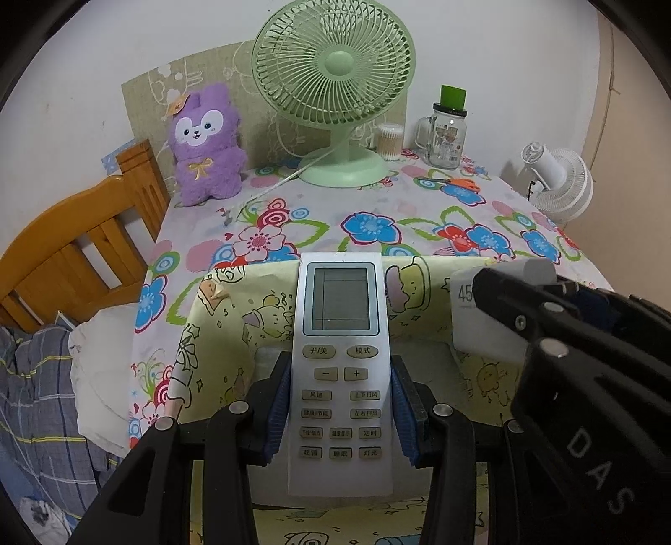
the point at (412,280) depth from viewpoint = 15.9 cm
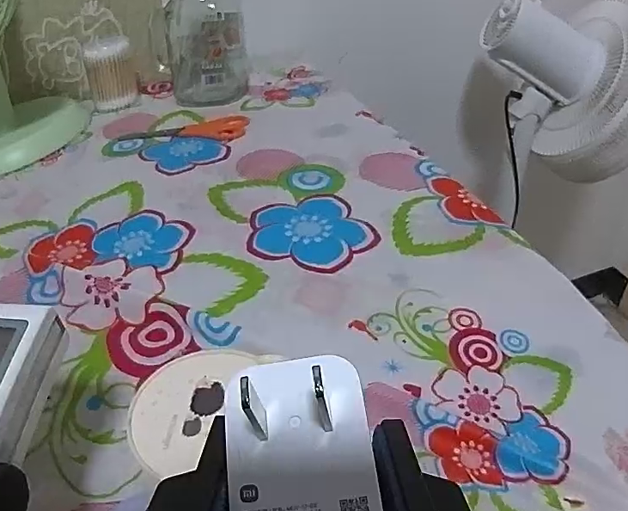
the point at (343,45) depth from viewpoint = 69.2 cm
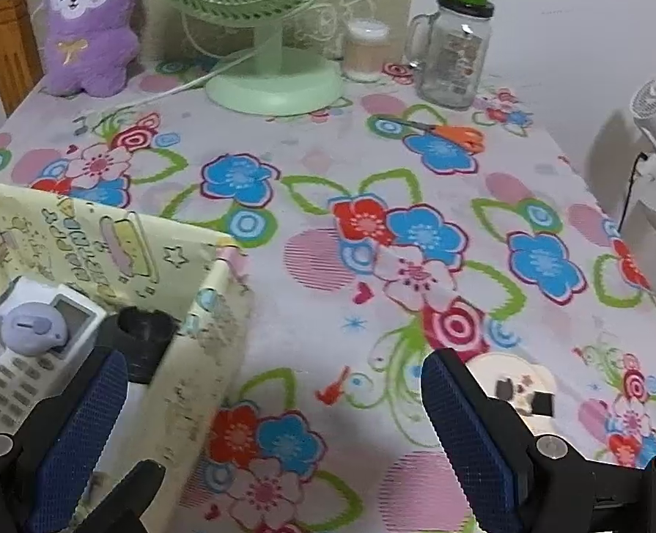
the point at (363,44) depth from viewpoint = 52.7 cm
